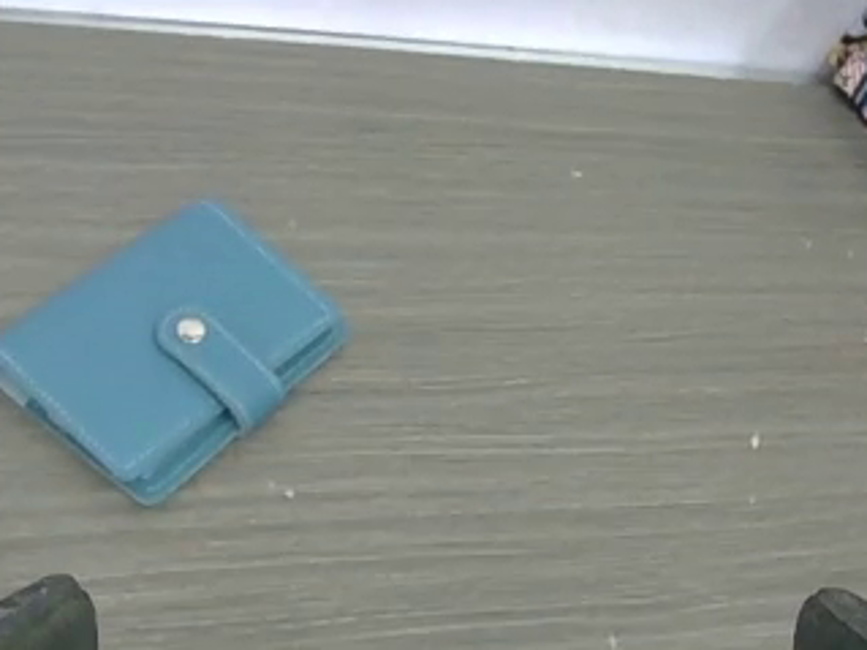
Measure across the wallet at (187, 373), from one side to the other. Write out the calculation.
Real span ~ 7.8 cm
Edges: (103, 265), (237, 437)
Span in the image = sqrt((237 - 103)**2 + (437 - 265)**2) = 218 px
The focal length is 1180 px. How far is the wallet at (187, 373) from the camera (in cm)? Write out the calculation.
Depth = focal length * real span / span in the image = 1180 * 7.8 / 218 = 42.2 cm
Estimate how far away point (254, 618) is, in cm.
37.4
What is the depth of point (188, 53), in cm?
49.8
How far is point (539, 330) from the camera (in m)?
0.465
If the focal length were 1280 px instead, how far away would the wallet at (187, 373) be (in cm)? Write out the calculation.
Depth = focal length * real span / span in the image = 1280 * 7.8 / 218 = 45.8 cm
